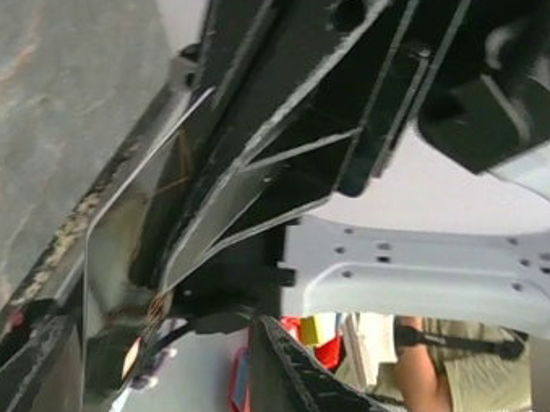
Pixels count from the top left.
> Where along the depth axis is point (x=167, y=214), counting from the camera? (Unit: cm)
16.8 cm
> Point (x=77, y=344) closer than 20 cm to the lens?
yes
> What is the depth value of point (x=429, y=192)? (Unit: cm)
80.4 cm
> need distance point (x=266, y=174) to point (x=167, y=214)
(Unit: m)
0.046 m
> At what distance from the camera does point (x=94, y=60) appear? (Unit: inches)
22.3 in
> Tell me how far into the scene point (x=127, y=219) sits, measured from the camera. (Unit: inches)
6.5 in
